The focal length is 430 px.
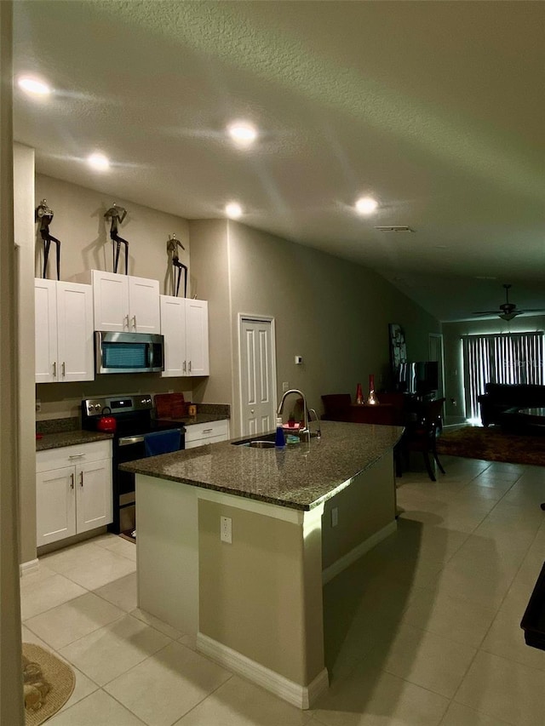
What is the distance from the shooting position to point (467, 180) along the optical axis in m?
3.62

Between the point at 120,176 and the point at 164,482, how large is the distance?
270 cm

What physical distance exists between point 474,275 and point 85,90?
710cm

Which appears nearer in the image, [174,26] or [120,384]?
[174,26]

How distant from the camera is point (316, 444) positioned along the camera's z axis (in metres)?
2.93

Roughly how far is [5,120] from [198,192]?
3271mm

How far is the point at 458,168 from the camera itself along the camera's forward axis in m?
3.40

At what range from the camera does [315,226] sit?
5.13 m

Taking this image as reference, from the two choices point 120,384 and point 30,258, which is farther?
point 120,384

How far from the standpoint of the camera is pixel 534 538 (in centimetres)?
352

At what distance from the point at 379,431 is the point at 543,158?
237 cm

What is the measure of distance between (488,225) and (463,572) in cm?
372

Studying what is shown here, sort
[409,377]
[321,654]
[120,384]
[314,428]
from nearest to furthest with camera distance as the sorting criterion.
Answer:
[321,654], [314,428], [120,384], [409,377]

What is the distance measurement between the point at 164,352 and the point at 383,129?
2.81 metres

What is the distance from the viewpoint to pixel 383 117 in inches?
106

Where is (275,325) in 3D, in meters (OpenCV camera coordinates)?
(0.04, -0.48, 5.48)

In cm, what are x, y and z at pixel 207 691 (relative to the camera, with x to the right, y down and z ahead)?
(-29, 145, 190)

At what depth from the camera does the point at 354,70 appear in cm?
223

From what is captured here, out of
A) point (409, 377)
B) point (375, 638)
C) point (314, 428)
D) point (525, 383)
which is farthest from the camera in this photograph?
point (525, 383)

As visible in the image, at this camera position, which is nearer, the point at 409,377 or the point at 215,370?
the point at 215,370

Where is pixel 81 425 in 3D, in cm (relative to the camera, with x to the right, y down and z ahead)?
(-174, 56, 391)

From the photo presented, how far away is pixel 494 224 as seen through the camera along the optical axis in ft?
15.8

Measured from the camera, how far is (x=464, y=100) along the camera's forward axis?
2.48 meters
